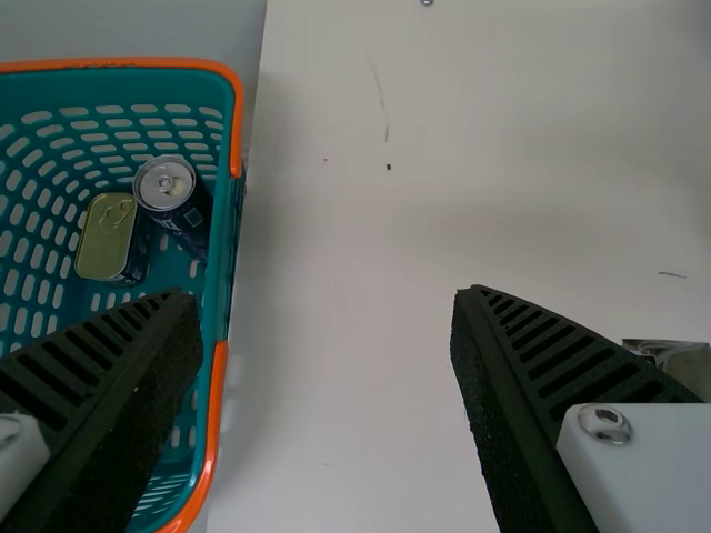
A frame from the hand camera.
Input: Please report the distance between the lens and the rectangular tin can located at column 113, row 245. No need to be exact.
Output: The rectangular tin can located at column 113, row 245 sits about 463 mm away.
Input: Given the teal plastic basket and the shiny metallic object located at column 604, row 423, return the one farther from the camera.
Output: the teal plastic basket
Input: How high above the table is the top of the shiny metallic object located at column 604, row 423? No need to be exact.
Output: Its top is 275 mm up.
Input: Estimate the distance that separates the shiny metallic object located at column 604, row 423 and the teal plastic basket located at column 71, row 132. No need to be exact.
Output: Estimated: 519 mm.
